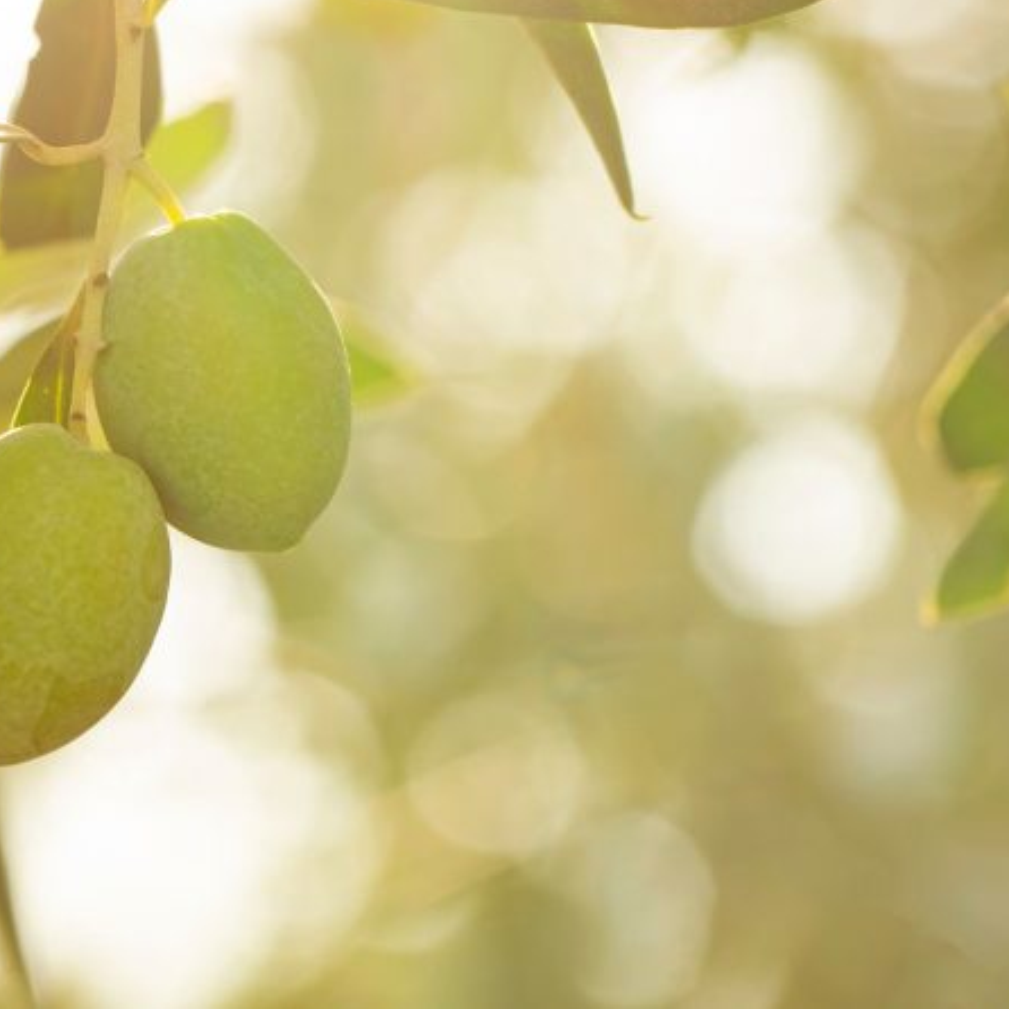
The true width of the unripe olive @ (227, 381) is 18 mm.
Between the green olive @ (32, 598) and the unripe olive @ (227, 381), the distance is 21 mm.
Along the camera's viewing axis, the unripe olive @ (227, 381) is 247 mm out.
